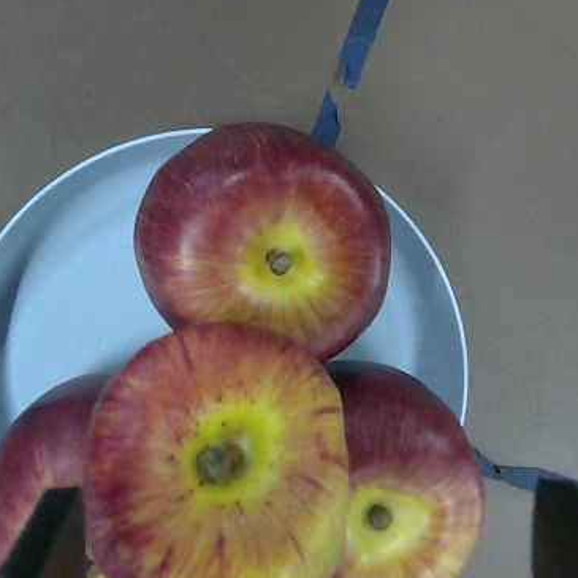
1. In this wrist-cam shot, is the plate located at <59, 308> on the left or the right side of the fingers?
Relative to my fingers, the plate located at <59, 308> is on my left.
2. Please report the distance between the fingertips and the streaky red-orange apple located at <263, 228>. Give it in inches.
Measured from the fingertips, the streaky red-orange apple located at <263, 228> is 2.9 in away.
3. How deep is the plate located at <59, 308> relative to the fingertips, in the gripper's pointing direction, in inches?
Along the gripper's pointing direction, the plate located at <59, 308> lies ahead of the fingertips by 4.2 in.
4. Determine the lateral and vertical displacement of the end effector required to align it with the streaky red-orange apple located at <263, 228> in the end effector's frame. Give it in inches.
To center the streaky red-orange apple located at <263, 228> on the tool axis, the gripper moves 0.3 in to the left and 2.2 in up.
